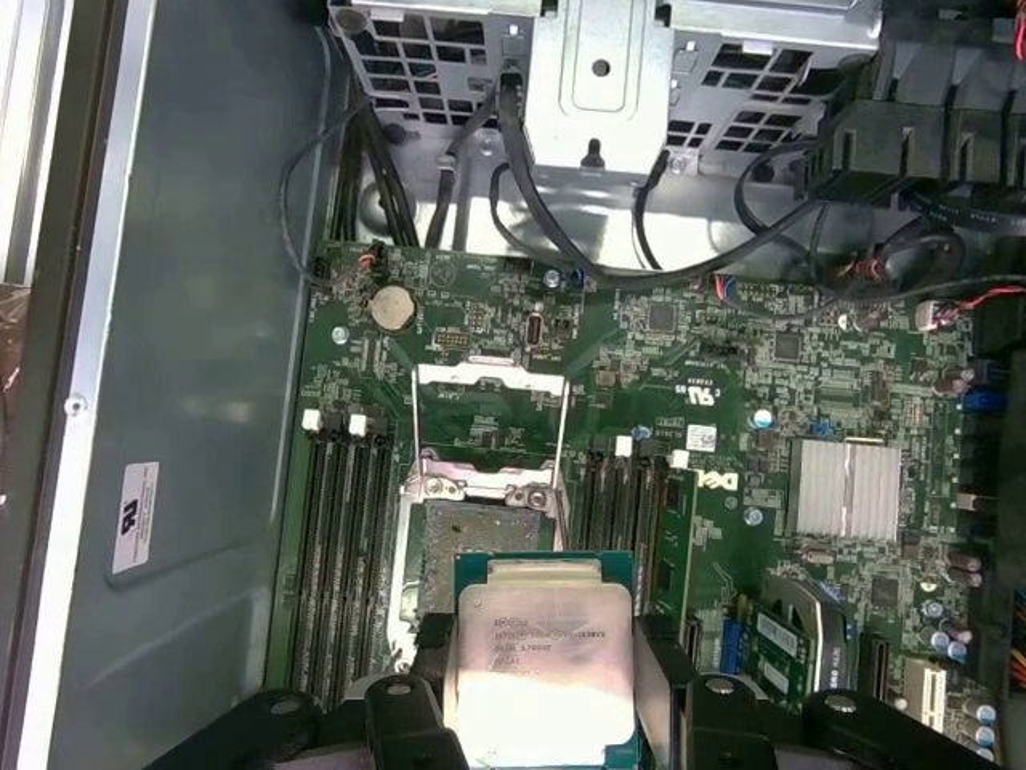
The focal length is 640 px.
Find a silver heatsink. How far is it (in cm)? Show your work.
Pixel: (845, 485)
Edge pixels: (790, 486), (899, 493)
Apparent span = sqrt((899 - 790)^2 + (493 - 486)^2) = 109 px
Real span ≈ 4.6 cm
Distance = focal length * real span / apparent span = 640 * 4.6 / 109 = 27.0 cm
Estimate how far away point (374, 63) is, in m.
0.26
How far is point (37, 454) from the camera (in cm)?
14.1
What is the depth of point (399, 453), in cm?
28.8
